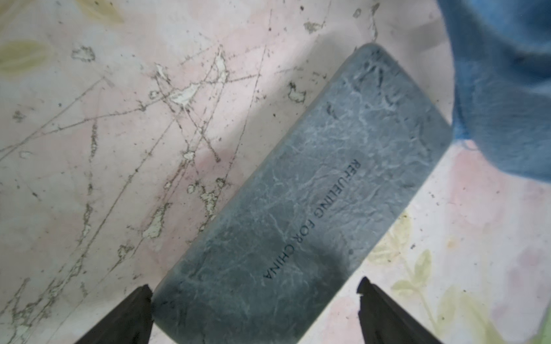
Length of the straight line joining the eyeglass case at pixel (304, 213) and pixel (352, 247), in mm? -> I get 29 millimeters.
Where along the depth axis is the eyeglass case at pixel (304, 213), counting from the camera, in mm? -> About 102 millimeters.
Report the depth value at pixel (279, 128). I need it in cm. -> Pixel (279, 128) sits about 13.1 centimeters away.
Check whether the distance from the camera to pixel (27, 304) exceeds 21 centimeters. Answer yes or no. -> No.
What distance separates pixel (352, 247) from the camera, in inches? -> Looks like 4.3 inches.
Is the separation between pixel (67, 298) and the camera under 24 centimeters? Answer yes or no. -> Yes.
